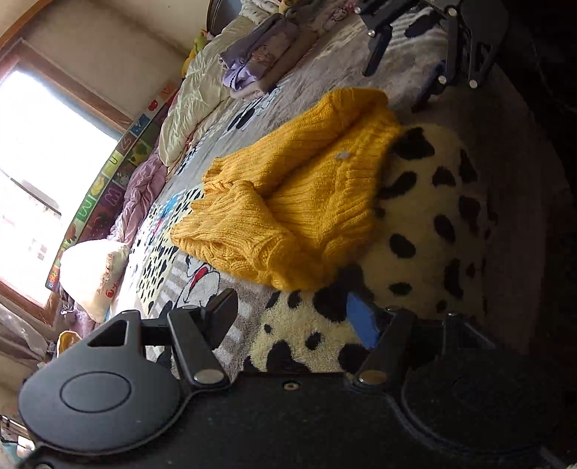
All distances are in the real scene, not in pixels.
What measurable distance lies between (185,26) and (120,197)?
1.316 m

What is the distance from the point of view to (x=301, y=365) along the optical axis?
5.96 inches

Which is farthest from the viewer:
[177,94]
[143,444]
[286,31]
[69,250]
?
[177,94]

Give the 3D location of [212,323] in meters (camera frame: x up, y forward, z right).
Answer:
(-0.037, 0.107, -0.031)

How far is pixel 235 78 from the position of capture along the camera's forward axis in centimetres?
67.3

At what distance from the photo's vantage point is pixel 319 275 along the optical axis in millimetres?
158

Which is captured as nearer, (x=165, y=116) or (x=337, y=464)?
(x=337, y=464)

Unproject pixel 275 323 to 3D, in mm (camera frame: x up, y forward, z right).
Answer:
(-61, 184, -9)

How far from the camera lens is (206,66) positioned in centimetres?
104.4

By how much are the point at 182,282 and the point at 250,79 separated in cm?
55.5

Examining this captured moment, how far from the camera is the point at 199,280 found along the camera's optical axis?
30.8cm

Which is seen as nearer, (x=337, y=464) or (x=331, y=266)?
(x=337, y=464)

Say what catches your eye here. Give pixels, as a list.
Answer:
- folded mustard-yellow ribbed knit sweater (290, 199)

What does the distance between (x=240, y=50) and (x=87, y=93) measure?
1.619m

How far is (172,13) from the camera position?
1.386 meters

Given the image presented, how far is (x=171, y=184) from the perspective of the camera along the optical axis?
1.095m

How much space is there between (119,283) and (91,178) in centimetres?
103.5

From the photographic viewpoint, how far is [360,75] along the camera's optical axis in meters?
0.294
